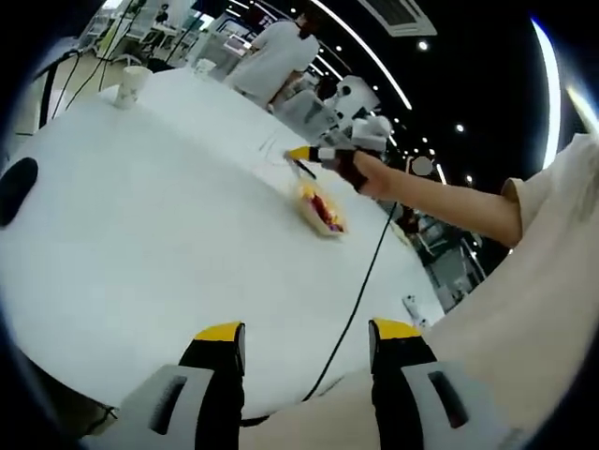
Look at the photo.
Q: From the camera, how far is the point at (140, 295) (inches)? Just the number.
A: 5.6
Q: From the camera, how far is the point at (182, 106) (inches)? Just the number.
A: 15.3
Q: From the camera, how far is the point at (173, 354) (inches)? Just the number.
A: 5.2
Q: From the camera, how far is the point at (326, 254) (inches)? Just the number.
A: 18.1
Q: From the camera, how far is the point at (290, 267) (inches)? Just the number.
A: 13.6
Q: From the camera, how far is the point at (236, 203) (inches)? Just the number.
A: 13.4
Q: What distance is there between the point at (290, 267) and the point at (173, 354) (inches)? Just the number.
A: 9.5
